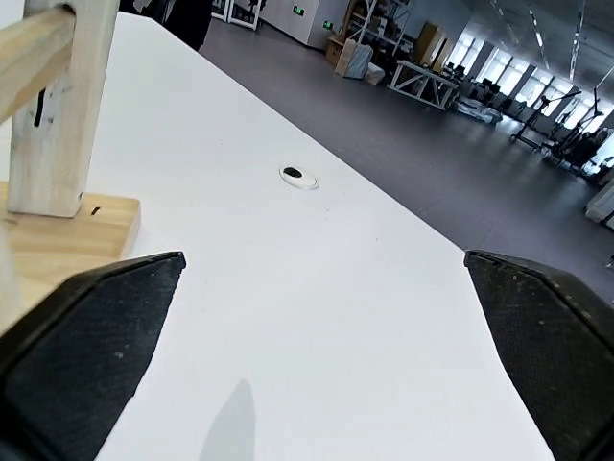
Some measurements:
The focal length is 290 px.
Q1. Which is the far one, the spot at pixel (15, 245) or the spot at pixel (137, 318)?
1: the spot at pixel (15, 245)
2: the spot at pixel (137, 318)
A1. 1

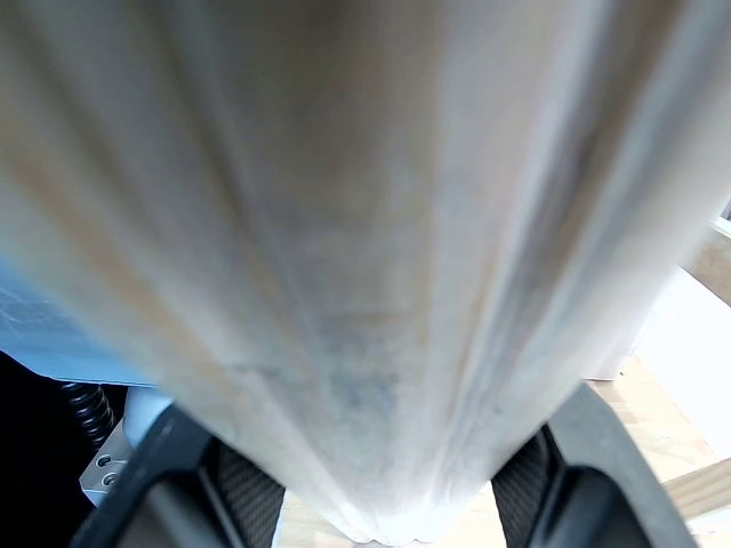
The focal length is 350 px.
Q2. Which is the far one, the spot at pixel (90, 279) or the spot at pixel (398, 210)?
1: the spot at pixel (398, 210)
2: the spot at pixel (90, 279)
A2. 2

